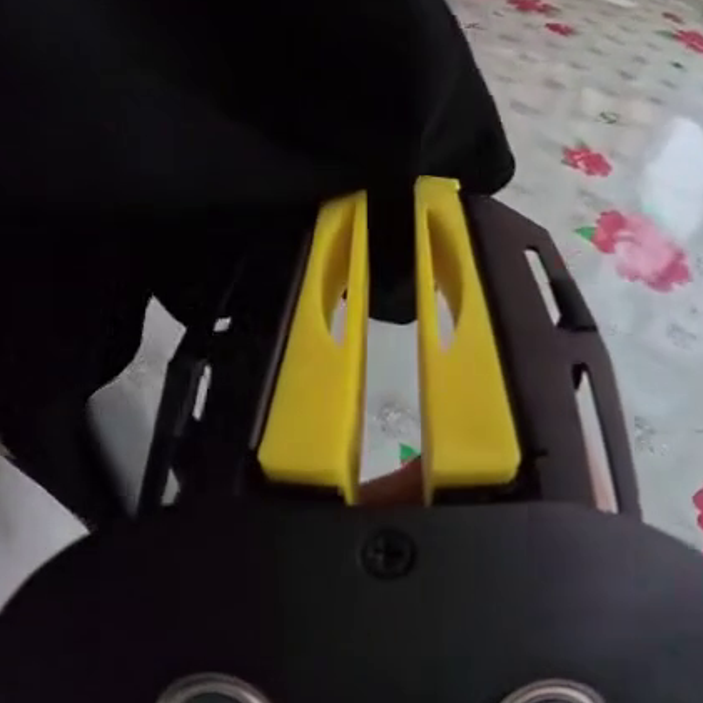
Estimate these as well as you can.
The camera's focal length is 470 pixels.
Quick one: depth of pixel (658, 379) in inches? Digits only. 19.0
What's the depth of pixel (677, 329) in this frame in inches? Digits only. 20.2
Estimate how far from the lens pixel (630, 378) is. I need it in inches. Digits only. 19.1
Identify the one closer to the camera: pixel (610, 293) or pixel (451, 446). pixel (451, 446)
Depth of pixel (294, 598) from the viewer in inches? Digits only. 2.1
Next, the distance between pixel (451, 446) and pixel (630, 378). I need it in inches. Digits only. 20.1
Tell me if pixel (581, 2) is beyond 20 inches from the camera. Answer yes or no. Yes
